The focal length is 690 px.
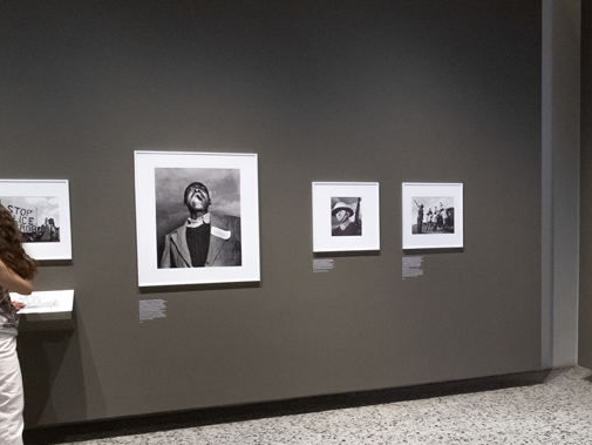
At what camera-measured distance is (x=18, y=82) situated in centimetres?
624

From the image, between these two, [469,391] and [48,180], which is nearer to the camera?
[48,180]

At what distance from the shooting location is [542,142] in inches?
311

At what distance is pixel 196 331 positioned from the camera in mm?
6508

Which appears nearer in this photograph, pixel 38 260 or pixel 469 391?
pixel 38 260

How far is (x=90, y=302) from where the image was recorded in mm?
6337

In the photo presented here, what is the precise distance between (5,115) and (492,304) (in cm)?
481

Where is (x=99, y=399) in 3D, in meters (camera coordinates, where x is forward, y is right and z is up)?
(6.35, -1.65, -1.54)

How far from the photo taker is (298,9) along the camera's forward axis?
6.72 meters

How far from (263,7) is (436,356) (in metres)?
3.80

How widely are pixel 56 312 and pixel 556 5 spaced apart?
21.7ft

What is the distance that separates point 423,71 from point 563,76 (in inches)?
97.1

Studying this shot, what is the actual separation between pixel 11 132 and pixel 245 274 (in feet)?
7.21

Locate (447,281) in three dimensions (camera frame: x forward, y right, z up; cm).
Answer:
(704, 159, -61)

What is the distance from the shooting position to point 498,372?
7.21m

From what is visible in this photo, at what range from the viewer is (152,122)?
6461mm

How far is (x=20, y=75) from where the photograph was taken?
6.24 m

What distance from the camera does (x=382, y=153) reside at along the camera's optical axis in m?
6.93

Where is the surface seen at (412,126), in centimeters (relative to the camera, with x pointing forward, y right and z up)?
(698, 120, 97)

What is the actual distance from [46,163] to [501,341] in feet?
15.3
